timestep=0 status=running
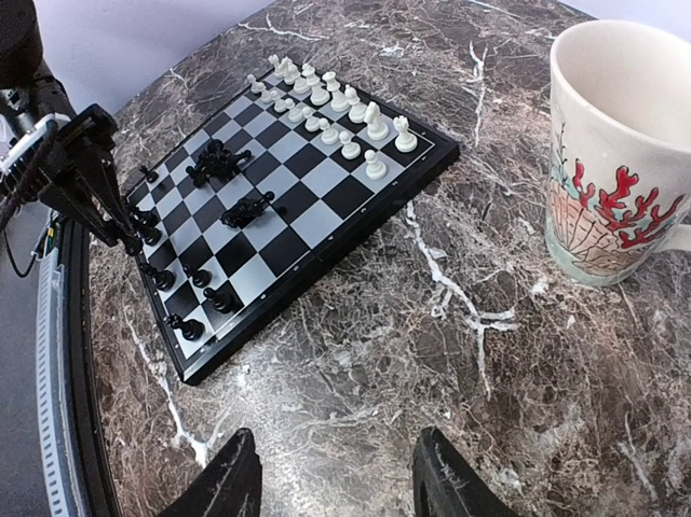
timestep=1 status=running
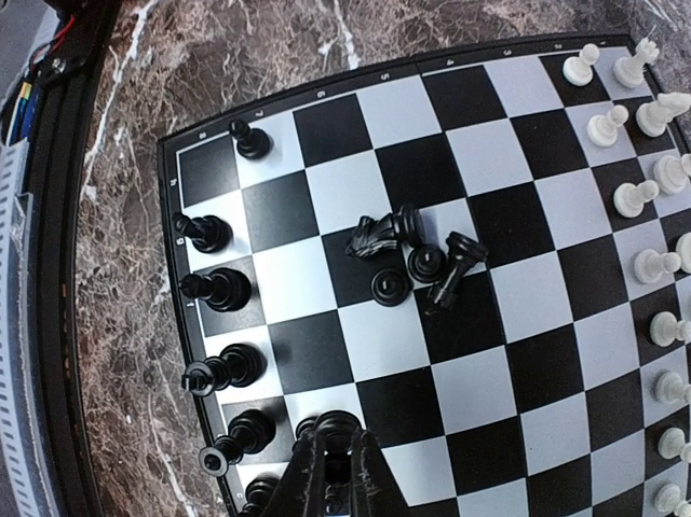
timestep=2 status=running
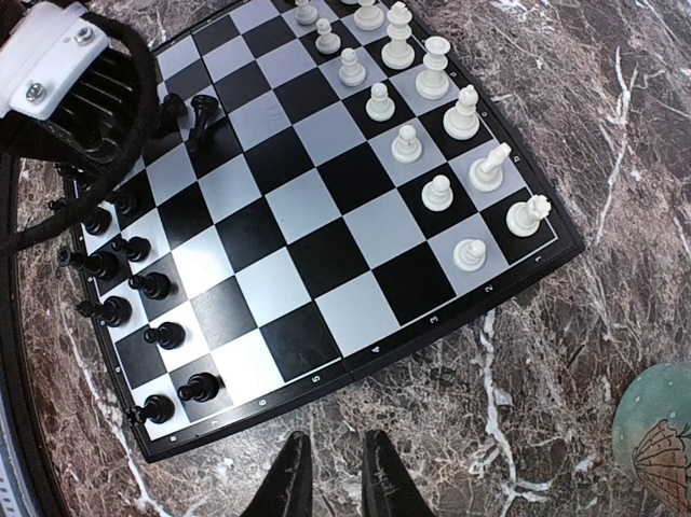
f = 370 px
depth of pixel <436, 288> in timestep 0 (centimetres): 24.0
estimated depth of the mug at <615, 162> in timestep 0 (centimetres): 10.9
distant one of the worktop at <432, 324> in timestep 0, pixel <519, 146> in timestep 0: pixel <519, 146> in timestep 0
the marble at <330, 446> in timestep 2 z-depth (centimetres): 18.6
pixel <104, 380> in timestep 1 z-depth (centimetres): 18.7
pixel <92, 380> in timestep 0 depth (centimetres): 31.2
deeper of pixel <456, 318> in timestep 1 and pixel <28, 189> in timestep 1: pixel <28, 189> in timestep 1
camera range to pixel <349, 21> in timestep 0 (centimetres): 45.9
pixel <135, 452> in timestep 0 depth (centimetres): 25.7
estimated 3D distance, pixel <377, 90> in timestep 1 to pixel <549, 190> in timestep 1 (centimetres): 9.0
